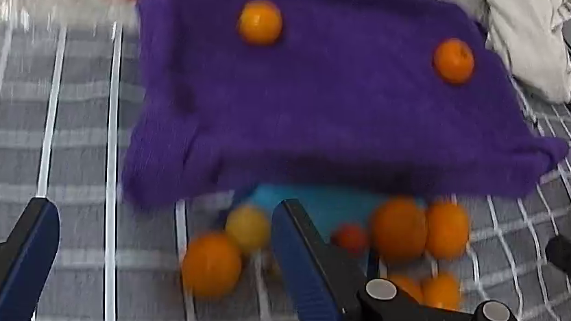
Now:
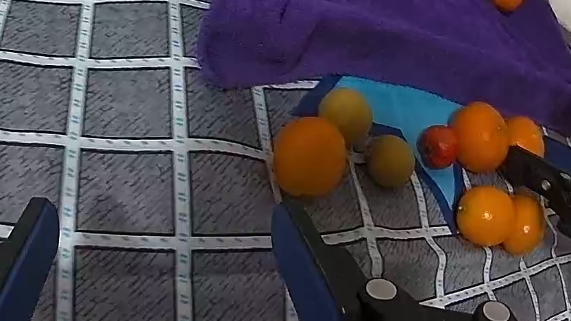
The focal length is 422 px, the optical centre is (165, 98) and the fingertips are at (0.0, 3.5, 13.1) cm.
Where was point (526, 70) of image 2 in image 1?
[465, 152]
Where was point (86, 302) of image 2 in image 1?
out of view
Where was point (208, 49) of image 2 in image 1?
[131, 185]
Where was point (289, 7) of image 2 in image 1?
[191, 153]
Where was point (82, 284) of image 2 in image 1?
out of view
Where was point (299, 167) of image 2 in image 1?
[202, 276]
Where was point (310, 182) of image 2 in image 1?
[211, 288]
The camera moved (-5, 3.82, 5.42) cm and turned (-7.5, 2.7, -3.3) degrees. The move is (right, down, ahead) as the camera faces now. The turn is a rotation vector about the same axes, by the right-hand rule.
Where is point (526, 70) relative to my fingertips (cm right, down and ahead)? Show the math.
Same point in image 1: (465, 152)
Lens distortion: too large to triangulate
Depth by eye ≈ 20.2 cm
Right of the camera ≈ 24.0 cm
Down from the camera ≈ -1.8 cm
From the fingertips = (right, down, depth) - fingertips = (24.0, -1.8, 20.2) - (0.0, 3.5, 13.1) = (24.0, -5.3, 7.1) cm
Would closing now pinch that exact spot? no
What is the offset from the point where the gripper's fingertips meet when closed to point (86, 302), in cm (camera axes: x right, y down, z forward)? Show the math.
Same point in image 1: out of view, so can't triangulate
Depth by eye ≈ 13.3 cm
Right of the camera ≈ -2.7 cm
Down from the camera ≈ 7.1 cm
From the fingertips = (right, down, depth) - fingertips = (-2.7, 7.1, 13.3) - (0.0, 3.5, 13.1) = (-2.7, 3.6, 0.2) cm
Would closing now pinch that exact spot? no
